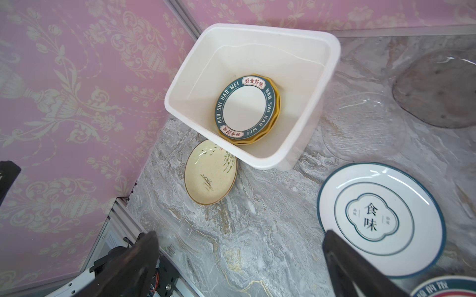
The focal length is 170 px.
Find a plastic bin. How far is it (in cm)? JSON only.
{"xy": [293, 56], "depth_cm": 33.6}
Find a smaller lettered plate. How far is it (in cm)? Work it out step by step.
Pixel: (245, 106)
Edges: (220, 130), (270, 84)
Apparent span = sqrt((270 - 220)^2 + (130 - 84)^2) = 68 px
Physical span: about 17.9 cm
Depth = focal length * physical span / apparent span = 170 * 17.9 / 68 = 44.7 cm
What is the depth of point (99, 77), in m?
0.53
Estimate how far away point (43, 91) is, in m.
0.44
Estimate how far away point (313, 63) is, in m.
0.31
